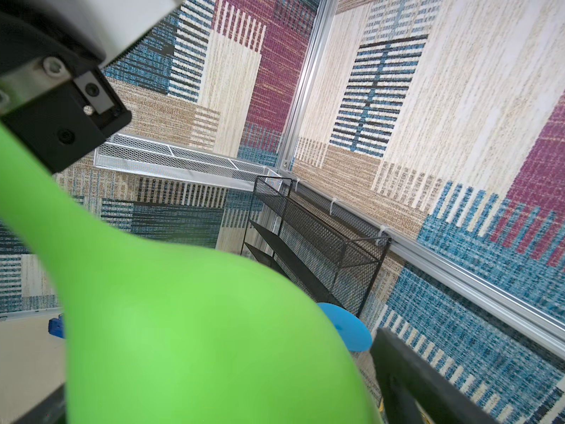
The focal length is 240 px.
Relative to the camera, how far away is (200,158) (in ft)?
1.928

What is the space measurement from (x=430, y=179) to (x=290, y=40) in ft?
1.604

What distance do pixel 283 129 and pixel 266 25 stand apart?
252 millimetres

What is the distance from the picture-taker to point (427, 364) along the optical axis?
8.0 centimetres

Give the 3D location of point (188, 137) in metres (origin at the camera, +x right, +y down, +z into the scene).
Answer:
(-0.244, -0.180, 0.591)

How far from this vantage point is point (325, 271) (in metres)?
0.641

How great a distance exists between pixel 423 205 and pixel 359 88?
0.957ft

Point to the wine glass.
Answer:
(196,330)

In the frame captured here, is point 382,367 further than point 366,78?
No

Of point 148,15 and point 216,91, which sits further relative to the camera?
point 216,91

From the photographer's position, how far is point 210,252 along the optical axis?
7.1 cm

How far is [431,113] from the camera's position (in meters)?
0.456

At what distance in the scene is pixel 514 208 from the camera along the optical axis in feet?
1.223

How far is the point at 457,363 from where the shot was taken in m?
0.424

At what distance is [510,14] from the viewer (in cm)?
37.8

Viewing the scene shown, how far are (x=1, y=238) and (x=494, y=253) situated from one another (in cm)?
91.3

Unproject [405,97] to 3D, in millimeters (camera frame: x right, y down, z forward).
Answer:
(236, -209, 492)
